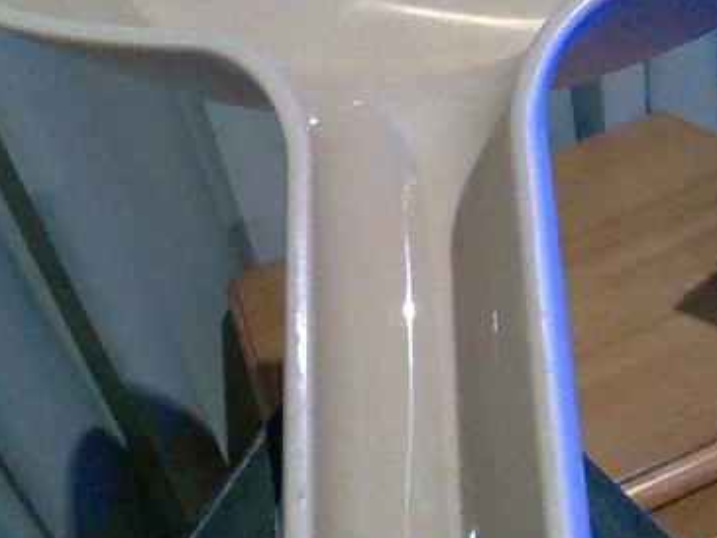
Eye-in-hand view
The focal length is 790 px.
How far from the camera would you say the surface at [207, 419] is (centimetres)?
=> ~80.9 centimetres
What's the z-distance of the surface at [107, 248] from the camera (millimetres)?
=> ~682 millimetres
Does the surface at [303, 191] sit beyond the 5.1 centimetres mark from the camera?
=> Yes
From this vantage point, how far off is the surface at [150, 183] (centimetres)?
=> ~70.8 centimetres
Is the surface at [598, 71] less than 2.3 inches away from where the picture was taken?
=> No
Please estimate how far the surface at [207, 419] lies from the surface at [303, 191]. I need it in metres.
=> ~0.755 metres
